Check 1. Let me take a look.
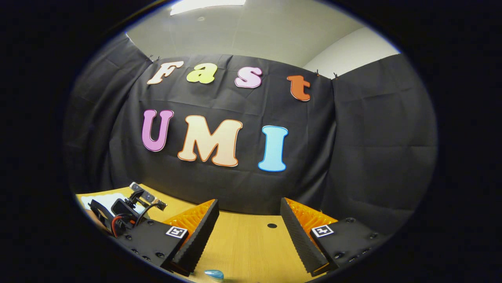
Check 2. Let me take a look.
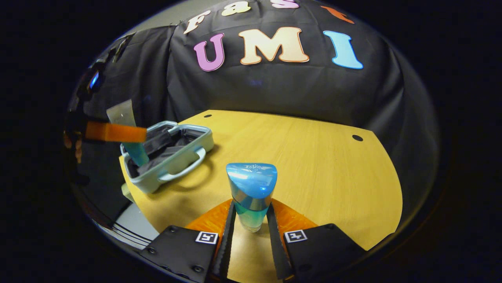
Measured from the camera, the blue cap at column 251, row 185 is 9 cm away.
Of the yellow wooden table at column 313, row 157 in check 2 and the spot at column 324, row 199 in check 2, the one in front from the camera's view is the spot at column 324, row 199 in check 2.
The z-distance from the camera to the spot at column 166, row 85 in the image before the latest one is 70 cm.
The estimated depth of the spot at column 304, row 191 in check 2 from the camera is 26 cm.
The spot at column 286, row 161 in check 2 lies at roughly 35 cm from the camera.
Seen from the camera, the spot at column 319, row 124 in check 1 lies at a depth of 78 cm.
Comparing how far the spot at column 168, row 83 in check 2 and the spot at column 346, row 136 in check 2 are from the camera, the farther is the spot at column 168, row 83 in check 2.
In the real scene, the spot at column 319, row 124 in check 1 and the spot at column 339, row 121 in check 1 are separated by 20 cm, point to point.
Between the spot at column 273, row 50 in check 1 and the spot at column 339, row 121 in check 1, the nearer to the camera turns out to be the spot at column 339, row 121 in check 1.
